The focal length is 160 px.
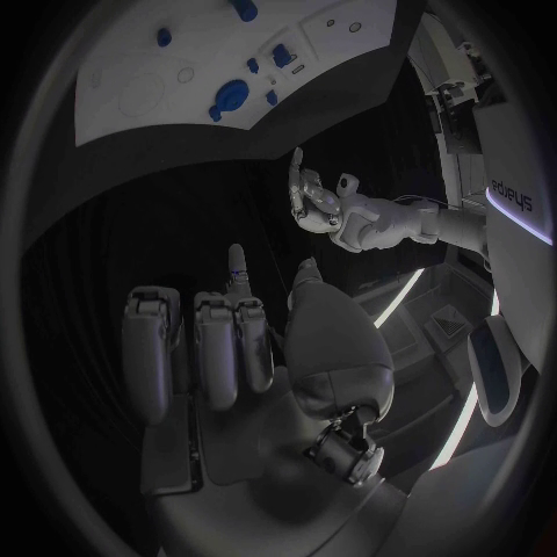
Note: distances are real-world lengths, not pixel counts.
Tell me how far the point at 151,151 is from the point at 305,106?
0.42m

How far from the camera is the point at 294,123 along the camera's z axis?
437 mm

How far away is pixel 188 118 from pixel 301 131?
0.49m

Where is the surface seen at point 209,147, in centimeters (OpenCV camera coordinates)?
(-17.7, -28.2, 34.4)

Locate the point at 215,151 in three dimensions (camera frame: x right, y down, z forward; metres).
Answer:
(-0.174, -0.296, 0.378)

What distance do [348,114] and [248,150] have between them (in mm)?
442

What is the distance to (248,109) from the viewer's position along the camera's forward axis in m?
0.27

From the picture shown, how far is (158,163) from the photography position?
25.7cm

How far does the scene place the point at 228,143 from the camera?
0.38 meters

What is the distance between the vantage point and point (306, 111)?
0.38m

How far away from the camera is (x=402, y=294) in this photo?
57.65 inches

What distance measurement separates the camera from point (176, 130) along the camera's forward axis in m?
0.21

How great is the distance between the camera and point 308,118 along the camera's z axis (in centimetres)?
43.7

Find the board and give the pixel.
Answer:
(129, 105)
